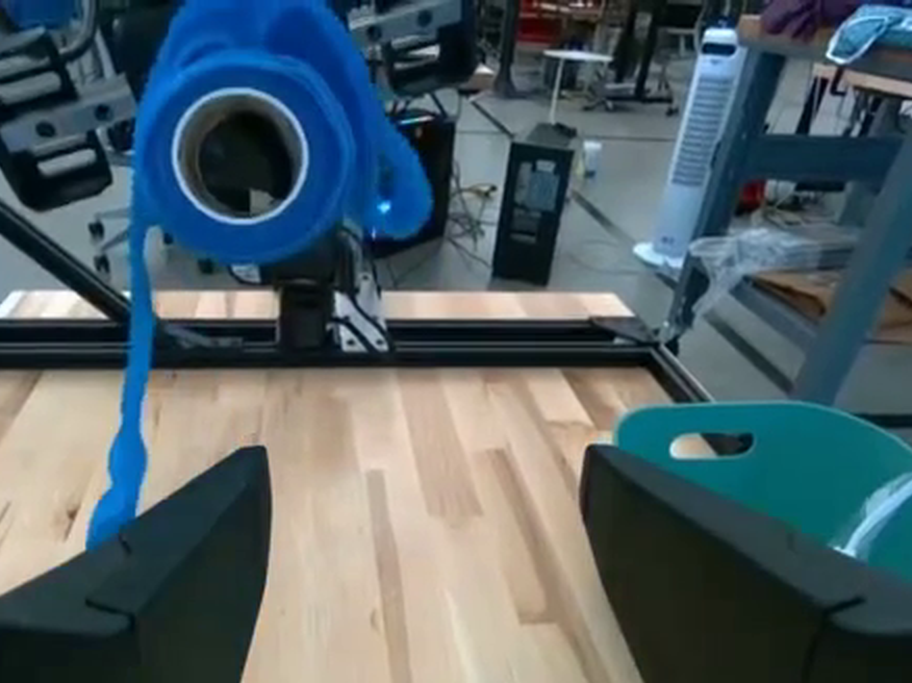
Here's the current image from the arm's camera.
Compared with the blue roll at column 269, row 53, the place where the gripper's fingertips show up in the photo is lower.
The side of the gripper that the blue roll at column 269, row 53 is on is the left.
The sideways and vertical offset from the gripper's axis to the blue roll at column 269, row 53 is 1.3 in left and 2.8 in up.
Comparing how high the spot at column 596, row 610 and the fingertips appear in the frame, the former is lower.
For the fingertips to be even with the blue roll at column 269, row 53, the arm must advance 2.7 in.
